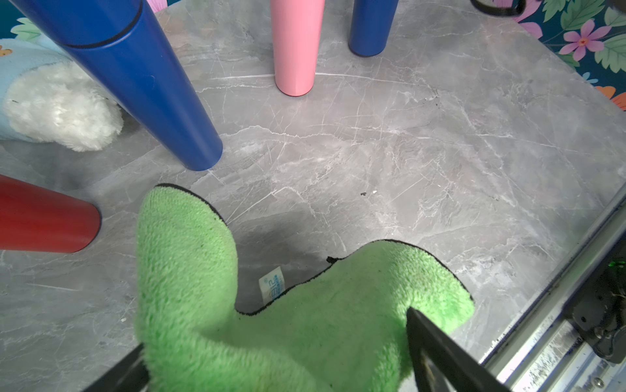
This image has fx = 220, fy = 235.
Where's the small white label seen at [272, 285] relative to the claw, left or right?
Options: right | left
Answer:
left
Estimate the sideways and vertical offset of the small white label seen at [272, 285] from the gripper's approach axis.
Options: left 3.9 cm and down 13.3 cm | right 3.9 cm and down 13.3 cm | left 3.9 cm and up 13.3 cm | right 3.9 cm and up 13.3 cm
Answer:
left 3.9 cm and down 13.3 cm
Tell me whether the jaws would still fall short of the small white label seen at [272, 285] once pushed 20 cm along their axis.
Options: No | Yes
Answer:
No
